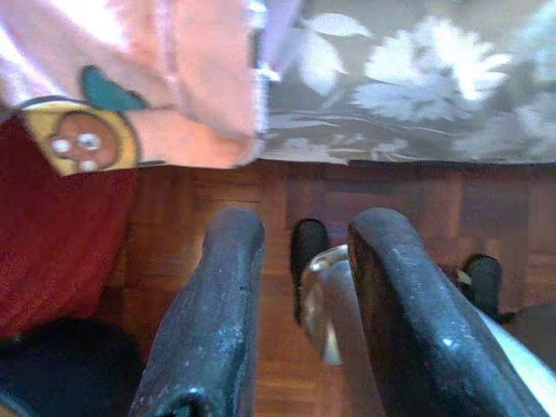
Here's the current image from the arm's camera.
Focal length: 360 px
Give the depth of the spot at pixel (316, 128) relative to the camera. 35 cm
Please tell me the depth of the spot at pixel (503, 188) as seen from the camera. 64 cm
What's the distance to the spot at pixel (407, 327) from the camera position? 6 cm
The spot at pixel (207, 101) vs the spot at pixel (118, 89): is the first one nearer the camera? yes
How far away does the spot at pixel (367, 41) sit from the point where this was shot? 25 cm
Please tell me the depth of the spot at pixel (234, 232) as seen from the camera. 8 cm
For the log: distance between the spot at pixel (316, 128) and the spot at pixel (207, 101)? 16 cm
